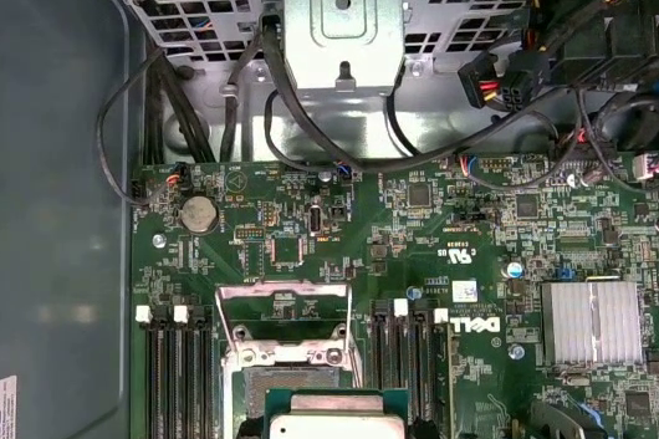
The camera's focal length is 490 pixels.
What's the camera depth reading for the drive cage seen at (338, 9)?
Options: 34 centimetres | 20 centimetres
20 centimetres
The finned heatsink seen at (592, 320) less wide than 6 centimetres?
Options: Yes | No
Yes
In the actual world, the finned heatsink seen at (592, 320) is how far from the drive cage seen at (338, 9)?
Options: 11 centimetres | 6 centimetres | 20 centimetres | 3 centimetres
20 centimetres
